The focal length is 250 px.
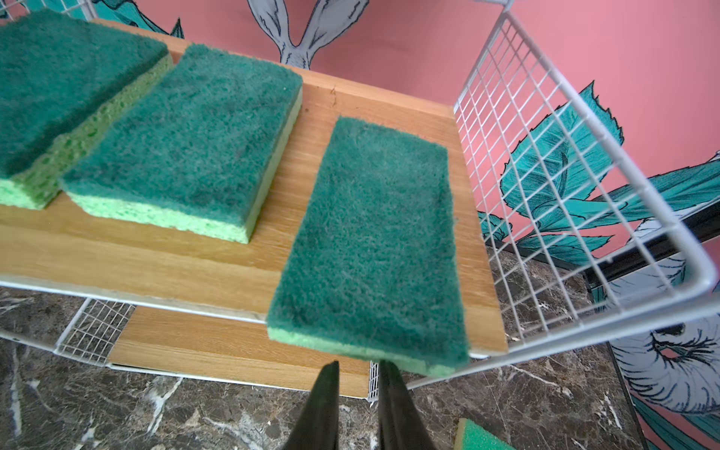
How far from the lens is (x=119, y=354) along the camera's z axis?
27.6 centimetres

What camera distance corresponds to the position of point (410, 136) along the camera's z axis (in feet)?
0.494

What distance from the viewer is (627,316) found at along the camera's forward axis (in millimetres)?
77

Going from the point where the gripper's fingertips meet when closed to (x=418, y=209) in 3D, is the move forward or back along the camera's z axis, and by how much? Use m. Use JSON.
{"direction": "forward", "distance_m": 0.027}

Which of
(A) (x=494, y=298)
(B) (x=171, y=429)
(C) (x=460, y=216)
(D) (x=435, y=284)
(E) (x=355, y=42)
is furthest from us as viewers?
(E) (x=355, y=42)

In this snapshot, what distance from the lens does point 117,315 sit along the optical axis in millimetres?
307

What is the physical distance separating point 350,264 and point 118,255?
9.7cm

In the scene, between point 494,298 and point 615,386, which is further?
point 615,386

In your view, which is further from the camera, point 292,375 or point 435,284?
point 292,375

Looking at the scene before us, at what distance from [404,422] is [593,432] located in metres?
0.481

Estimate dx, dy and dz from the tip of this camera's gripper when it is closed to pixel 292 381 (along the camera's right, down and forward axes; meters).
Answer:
(-0.075, 0.113, 0.203)

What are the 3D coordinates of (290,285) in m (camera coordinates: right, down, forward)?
(-0.024, 0.018, 0.090)

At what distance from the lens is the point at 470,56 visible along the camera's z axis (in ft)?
1.047

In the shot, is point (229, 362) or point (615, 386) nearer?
point (229, 362)

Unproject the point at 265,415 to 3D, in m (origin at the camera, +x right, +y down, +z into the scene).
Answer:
(-0.104, 0.194, 0.287)

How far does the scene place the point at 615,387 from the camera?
396mm

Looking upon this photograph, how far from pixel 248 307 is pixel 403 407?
0.223 ft

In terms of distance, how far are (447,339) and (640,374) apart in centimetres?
61.1

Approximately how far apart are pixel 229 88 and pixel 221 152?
0.050 meters

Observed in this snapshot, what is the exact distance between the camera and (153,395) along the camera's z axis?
27.6cm

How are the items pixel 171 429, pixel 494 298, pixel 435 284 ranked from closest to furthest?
pixel 435 284 → pixel 494 298 → pixel 171 429

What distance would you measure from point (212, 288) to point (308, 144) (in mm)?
98

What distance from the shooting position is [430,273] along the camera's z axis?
0.337 ft

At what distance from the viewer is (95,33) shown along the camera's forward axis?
0.149 metres

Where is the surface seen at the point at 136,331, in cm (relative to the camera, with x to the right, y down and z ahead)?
(-25.4, 10.6, 29.0)

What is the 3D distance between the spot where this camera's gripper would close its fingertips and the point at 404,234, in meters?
0.057

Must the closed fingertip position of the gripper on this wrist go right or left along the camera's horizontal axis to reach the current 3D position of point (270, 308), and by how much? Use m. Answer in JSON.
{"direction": "left", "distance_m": 0.028}
